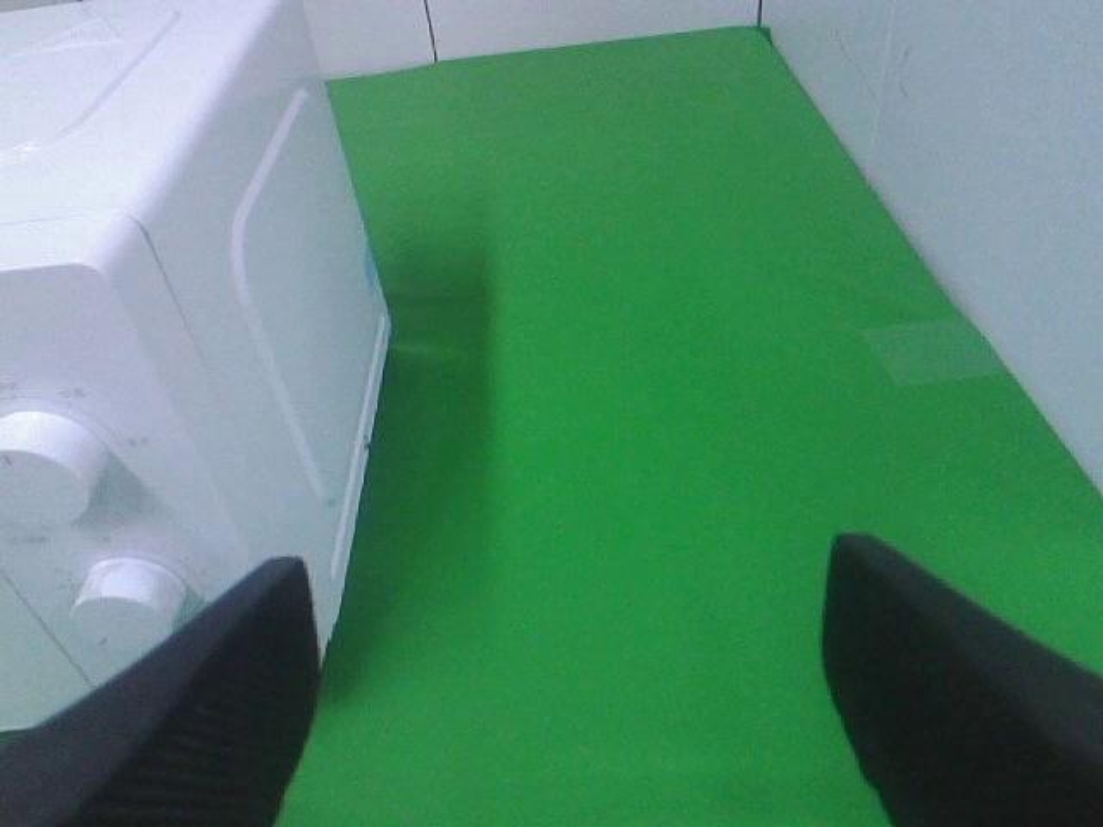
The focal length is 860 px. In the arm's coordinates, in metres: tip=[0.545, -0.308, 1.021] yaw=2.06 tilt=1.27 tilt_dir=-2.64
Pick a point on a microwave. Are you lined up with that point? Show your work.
Microwave: at (155, 345)
Spot straight below the gripper: below the image
Error right in the image ≈ -0.123 m
Error up in the image ≈ 0.147 m
Image right, in the arm's axes = (cos(yaw), sin(yaw)) = (cos(2.06), sin(2.06)) = (-0.470, 0.883)
Image up, in the arm's axes = (-sin(yaw), cos(yaw)) = (-0.883, -0.470)
Move = error right × image right + error up × image up = -0.123 × (-0.470, 0.883) + 0.147 × (-0.883, -0.470) = (-0.072, -0.178) m
New position = tip + move = (0.545, -0.308) + (-0.072, -0.178) = (0.473, -0.486) m
Length of the move = √((-0.072)² + (-0.178)²) = 0.192 m
Lined up (within 0.02 m)? 0.192 ≥ 0.02, so no
